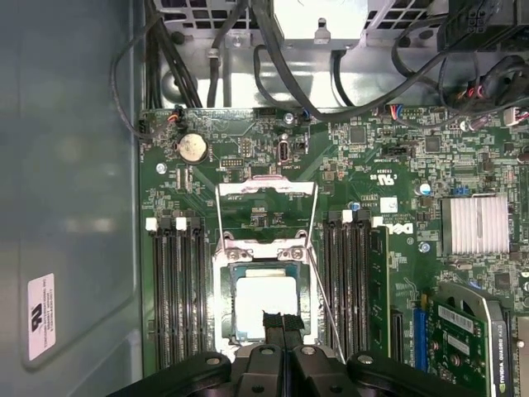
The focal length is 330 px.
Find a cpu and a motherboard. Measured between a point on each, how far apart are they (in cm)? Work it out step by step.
Cpu: at (264, 298), depth ≈ 23.6 cm
Motherboard: at (248, 157), depth ≈ 24.6 cm
Difference across the image ≈ 10.3 cm
Depth difference = 24.6 - 23.6 = 1.0 cm
Straight-line distance = √(difference across the image² + depth difference²) = √(10.3² + 1.0²) = 10.3 cm
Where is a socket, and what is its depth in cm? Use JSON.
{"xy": [221, 308], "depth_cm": 24.1}
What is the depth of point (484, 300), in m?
0.183
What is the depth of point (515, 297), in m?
0.252
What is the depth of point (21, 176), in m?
0.121
